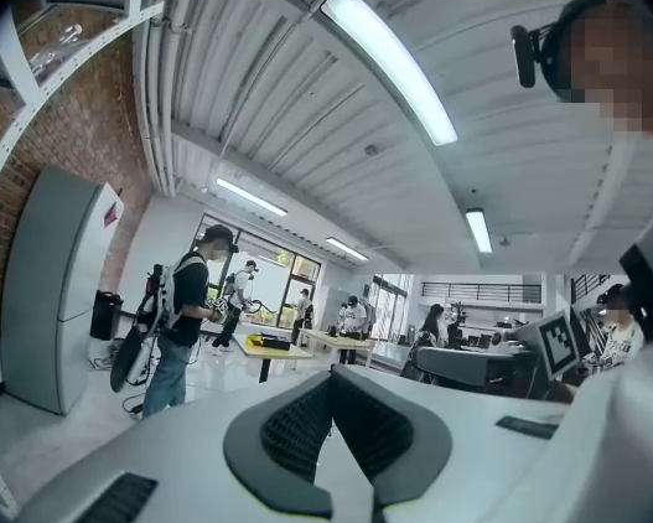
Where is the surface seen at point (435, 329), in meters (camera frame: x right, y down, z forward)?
(1.468, 0.890, 2.194)

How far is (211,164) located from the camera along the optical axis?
259.8 centimetres

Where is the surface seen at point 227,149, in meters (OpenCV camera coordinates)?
(-1.307, -1.511, 2.152)

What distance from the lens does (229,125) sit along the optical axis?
72.28 inches

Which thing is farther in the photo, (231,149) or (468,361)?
(231,149)

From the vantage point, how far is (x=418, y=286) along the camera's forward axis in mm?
4922

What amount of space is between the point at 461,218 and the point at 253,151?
9.390 feet

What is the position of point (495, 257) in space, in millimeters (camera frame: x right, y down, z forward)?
(3441, -155, 3061)

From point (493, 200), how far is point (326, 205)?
2492mm

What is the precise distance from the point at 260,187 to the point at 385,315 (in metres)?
4.330

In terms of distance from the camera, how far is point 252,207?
3891mm

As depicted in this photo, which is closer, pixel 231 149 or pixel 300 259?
pixel 231 149

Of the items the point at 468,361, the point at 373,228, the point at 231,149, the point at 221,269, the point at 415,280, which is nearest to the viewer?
the point at 468,361

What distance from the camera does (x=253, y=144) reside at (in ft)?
6.902

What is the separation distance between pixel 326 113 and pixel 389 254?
3.377 m

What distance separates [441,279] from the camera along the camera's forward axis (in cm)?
442.8

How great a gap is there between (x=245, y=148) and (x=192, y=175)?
162.1cm

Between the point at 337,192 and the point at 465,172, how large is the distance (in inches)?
67.91

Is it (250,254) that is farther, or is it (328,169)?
(250,254)

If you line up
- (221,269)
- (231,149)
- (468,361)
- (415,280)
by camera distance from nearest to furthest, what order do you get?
(468,361) → (231,149) → (221,269) → (415,280)

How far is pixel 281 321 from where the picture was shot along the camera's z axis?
4720mm

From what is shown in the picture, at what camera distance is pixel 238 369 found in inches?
89.70

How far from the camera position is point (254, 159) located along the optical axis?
93.00 inches
